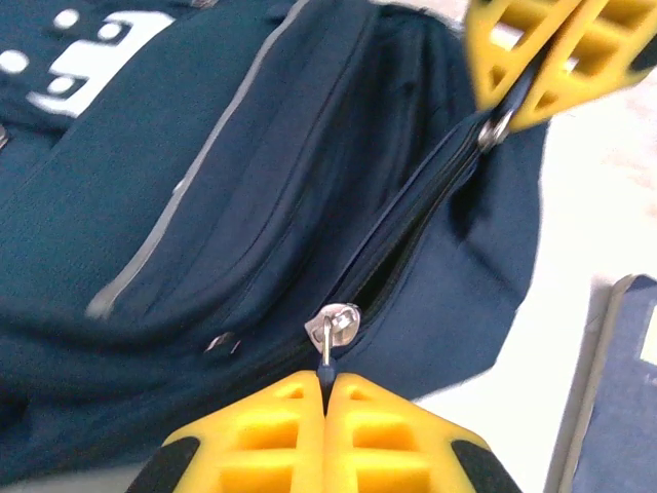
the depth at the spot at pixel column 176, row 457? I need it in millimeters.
59 millimeters.
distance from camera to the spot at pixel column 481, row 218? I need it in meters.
0.123 meters.
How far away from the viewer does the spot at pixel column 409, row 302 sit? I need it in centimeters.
11.2 centimeters.
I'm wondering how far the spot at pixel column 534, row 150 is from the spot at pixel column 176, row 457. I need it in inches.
5.6 inches.
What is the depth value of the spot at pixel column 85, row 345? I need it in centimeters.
13.3 centimeters.
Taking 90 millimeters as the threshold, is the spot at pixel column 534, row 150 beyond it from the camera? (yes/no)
Yes.
